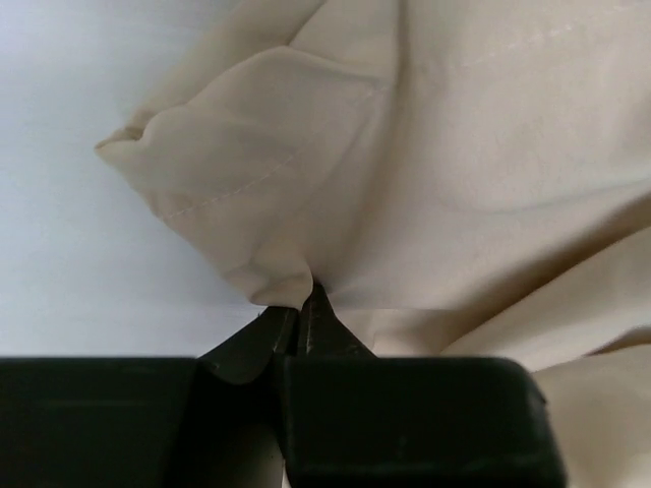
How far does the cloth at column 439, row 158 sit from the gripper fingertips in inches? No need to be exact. around 3 inches
